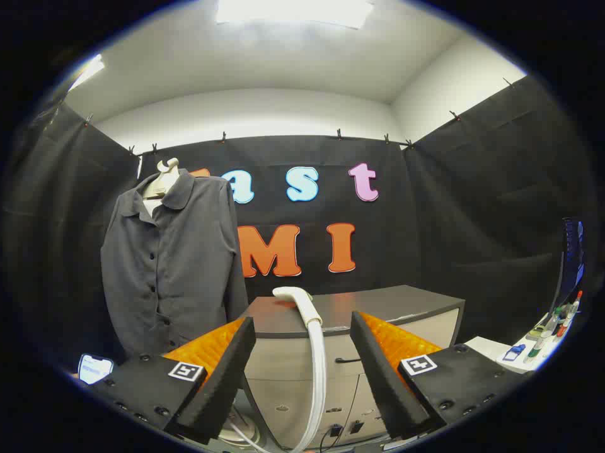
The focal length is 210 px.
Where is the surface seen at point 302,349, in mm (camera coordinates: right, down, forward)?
(0, 287, 350)

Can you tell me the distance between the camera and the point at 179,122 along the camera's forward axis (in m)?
1.449

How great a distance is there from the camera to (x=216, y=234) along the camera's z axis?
460mm

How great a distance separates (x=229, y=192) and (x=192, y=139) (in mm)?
1301

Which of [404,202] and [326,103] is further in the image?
[326,103]

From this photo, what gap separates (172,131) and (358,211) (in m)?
1.784

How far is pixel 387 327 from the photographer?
108mm

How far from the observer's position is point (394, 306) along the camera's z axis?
0.468m

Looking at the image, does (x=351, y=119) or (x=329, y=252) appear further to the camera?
(x=351, y=119)

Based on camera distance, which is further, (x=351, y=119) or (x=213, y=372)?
(x=351, y=119)

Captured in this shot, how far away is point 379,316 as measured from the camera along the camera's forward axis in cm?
42.0

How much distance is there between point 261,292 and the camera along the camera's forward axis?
42.46 inches

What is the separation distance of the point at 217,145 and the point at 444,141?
1.528 meters

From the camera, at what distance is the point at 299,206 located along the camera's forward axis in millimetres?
1187

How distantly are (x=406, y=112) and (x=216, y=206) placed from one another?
224.2 cm

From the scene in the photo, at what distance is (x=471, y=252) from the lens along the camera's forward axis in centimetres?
82.8

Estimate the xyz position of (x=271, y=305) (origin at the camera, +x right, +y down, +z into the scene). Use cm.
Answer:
(-9.2, 26.6, 56.2)

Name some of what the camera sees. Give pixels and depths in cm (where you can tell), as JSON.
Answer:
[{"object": "dark grey shirt", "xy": [172, 264], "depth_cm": 42.4}, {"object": "phone", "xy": [94, 367]}, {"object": "pale hanger", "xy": [164, 179]}, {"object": "white shelf", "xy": [490, 347]}, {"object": "black cloth wall", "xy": [490, 207]}, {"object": "grey cabinet", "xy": [389, 302], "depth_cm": 51.6}]
